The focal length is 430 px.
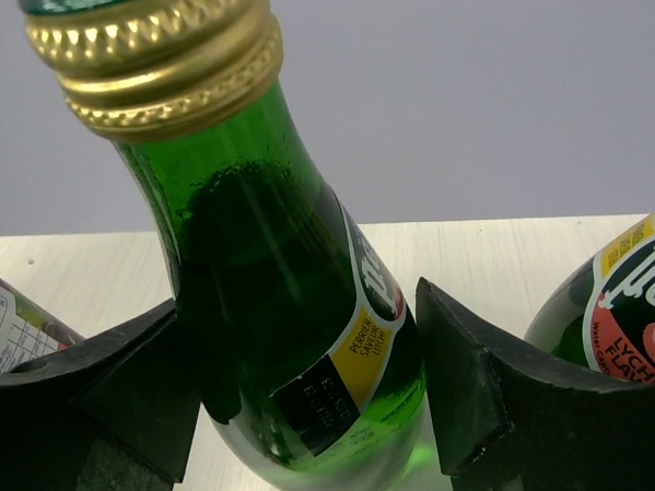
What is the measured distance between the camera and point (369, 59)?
0.255 metres

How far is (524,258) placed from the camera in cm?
23.0

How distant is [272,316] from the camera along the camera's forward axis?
0.084 metres

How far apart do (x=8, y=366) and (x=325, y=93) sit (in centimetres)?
21.5

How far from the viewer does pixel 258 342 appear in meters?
0.086

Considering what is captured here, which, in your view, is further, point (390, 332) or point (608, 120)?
point (608, 120)

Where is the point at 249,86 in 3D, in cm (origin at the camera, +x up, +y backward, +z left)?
(2.4, -6.4, 1.2)

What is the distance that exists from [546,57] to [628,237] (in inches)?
7.56

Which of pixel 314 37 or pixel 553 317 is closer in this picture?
pixel 553 317

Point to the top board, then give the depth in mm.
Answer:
[498, 252], 235 mm

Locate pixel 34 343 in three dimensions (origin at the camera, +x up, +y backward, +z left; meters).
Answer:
(-0.040, -0.174, 0.118)

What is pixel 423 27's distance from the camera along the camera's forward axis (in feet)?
0.789

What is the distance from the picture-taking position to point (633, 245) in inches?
3.76

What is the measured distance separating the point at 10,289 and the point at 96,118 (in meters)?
0.149

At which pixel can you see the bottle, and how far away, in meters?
(290,305), 0.084 meters

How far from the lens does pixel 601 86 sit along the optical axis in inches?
10.17

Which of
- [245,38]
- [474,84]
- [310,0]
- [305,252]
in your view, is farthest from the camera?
[474,84]

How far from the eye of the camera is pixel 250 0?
0.061 metres

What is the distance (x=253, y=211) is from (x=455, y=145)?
247mm
